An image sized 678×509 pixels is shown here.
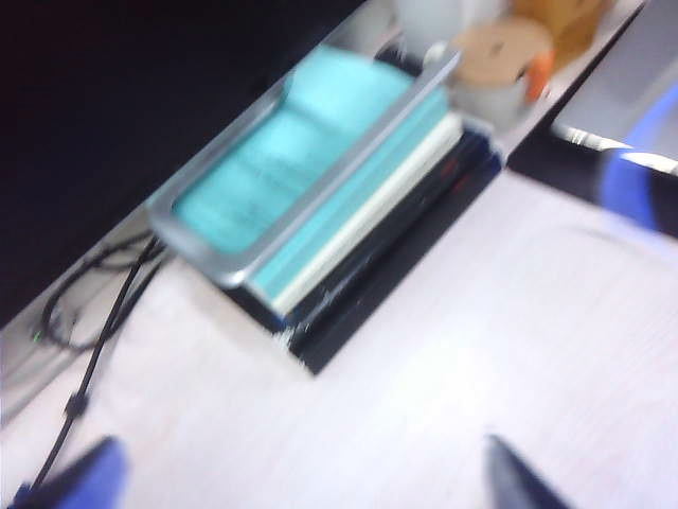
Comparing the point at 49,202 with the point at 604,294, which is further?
the point at 604,294

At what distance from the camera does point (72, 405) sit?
0.461m

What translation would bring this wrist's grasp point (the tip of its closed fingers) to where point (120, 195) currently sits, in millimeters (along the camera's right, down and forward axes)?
(-142, -78, 227)

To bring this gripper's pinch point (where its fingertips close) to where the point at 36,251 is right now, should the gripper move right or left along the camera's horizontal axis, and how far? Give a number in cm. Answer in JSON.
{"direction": "left", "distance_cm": 18.2}

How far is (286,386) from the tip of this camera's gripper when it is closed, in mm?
349

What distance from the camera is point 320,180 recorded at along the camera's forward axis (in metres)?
0.416

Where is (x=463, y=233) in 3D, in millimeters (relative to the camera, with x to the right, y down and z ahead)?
(114, -22, 474)

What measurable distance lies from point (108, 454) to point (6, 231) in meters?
0.251

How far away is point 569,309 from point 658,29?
1.169ft

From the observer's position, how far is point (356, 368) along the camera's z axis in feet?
1.392

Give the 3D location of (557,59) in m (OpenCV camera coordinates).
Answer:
(0.238, -0.223, 0.550)

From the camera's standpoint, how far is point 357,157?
1.390 feet

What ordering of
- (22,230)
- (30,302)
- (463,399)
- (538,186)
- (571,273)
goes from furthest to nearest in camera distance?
(538,186) > (571,273) > (463,399) > (30,302) > (22,230)

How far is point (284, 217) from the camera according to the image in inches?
15.84

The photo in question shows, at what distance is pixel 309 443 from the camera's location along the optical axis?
39.8 centimetres

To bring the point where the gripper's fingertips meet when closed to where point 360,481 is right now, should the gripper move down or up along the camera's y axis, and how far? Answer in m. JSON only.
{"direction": "down", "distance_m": 0.137}

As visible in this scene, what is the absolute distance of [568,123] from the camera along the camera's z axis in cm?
48.7

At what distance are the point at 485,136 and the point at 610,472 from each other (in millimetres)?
306

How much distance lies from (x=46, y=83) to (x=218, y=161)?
214mm

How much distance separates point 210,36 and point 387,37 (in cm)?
41.8

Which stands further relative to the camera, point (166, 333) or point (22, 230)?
point (166, 333)

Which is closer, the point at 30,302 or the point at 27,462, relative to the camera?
the point at 30,302

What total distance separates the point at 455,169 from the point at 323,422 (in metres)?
0.263

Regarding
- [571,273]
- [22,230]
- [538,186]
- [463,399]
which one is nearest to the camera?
[22,230]

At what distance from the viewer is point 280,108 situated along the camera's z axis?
1.609 feet

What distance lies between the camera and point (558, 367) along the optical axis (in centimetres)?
38.3

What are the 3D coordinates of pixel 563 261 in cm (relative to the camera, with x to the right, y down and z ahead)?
(19.2, 0.5, 43.2)
